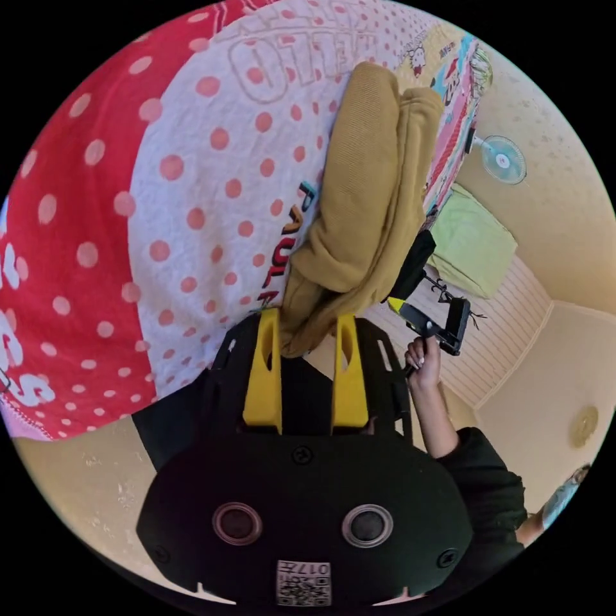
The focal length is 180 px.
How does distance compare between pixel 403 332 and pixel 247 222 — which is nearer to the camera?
pixel 247 222

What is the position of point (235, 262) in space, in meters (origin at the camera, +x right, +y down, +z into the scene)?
(-0.040, -0.028, 0.091)

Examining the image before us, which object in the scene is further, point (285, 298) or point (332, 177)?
point (285, 298)

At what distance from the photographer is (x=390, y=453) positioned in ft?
0.147

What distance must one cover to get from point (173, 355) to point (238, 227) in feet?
0.268

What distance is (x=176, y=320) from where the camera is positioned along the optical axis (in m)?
0.077

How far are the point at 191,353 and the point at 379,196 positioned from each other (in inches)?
5.90

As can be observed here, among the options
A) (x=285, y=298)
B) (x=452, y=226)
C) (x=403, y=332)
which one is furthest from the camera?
(x=403, y=332)

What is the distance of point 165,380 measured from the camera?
0.094 meters

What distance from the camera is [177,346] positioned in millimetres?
87

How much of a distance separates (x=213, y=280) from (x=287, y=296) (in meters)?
0.072

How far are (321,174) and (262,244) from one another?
0.195 ft

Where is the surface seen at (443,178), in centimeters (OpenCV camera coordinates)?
(62.3, -63.2, 55.5)

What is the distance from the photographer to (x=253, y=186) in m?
0.068

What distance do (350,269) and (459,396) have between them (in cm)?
332.8

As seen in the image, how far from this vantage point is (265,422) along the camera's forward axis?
61mm

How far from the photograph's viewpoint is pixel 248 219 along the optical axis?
3.10 inches

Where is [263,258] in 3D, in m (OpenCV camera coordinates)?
(-0.028, -0.034, 0.105)

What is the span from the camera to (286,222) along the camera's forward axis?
0.330 ft

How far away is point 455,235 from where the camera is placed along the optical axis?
4.856 feet

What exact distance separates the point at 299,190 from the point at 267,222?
0.028 meters

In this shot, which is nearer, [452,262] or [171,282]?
[171,282]

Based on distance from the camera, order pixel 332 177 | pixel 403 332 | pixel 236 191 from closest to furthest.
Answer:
1. pixel 236 191
2. pixel 332 177
3. pixel 403 332
